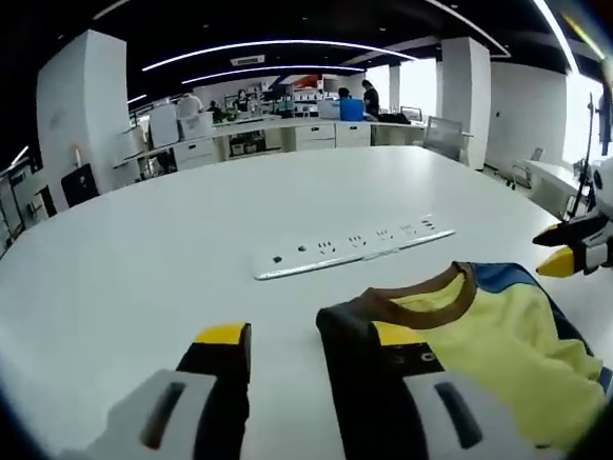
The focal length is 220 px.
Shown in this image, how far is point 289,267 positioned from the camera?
253mm

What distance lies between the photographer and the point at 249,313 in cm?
20.0

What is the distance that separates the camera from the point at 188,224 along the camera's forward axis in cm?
35.6

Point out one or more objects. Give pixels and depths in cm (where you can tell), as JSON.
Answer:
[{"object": "white table", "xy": [171, 247], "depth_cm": 29.7}, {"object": "long white power strip", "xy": [355, 247], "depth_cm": 27.9}, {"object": "garment", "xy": [487, 337]}]

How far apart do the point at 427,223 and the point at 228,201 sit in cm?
37.0

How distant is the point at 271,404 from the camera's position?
0.123 metres

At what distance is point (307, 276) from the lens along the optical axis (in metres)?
0.242

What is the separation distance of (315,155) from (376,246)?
519 mm

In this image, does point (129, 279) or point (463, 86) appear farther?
point (463, 86)

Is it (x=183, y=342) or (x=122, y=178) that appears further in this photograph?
(x=122, y=178)

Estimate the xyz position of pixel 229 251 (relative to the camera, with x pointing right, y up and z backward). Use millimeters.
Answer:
(-104, -28, -286)

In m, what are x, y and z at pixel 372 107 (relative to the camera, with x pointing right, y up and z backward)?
(1.390, 2.590, -4.067)

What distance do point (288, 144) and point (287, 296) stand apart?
242.5cm

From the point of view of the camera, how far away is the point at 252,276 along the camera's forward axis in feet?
0.802

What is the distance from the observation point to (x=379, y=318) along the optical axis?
0.590 ft

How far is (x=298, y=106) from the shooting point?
4945 mm

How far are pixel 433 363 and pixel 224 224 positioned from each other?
342 mm

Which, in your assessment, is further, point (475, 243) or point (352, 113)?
point (352, 113)
